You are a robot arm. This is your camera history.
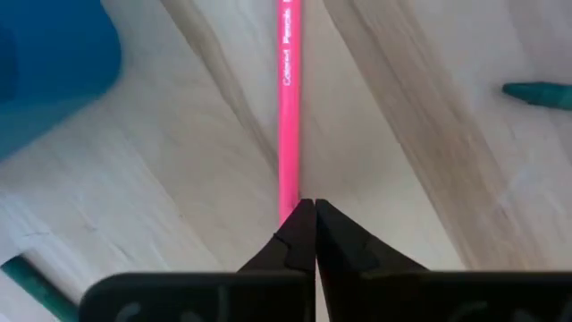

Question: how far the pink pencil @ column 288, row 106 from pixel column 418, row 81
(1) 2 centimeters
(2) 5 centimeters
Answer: 2

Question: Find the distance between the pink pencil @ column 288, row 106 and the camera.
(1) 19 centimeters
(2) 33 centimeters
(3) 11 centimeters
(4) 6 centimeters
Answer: 3

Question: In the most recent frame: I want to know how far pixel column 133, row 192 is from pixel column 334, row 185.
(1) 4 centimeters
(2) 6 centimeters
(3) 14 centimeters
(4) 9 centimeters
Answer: 4

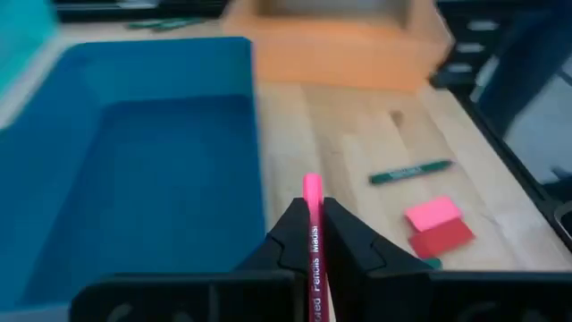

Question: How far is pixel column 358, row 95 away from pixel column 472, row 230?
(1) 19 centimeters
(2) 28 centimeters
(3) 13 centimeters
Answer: 1

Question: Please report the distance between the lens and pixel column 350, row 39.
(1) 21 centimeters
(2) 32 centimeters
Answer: 2

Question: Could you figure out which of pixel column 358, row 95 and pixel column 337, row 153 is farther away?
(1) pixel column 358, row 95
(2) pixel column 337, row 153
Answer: 1

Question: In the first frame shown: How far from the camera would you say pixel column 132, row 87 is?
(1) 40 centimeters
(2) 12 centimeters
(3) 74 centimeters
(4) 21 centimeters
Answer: 2

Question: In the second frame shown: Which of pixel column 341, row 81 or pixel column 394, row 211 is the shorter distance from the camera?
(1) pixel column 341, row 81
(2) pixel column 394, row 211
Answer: 2

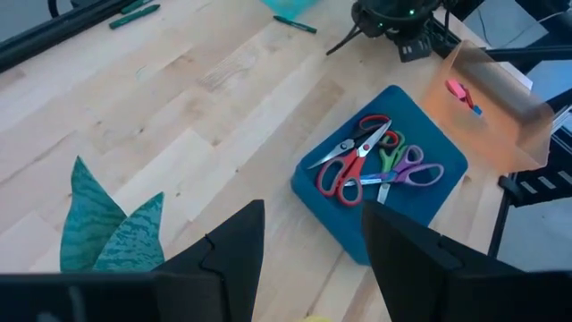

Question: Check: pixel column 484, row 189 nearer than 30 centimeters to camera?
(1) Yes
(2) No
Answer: 2

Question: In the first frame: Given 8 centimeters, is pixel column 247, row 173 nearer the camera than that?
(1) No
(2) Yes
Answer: 1

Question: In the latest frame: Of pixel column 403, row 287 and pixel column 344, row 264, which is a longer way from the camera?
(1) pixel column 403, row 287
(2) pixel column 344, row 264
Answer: 2

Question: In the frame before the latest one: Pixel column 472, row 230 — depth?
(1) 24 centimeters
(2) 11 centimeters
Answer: 1

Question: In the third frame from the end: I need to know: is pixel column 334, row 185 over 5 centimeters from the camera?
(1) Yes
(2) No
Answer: 1

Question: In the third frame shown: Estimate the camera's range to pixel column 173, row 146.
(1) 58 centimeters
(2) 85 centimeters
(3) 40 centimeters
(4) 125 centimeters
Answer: 3

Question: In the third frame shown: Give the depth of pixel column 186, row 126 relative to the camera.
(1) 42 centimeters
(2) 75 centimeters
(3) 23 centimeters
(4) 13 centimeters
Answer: 1

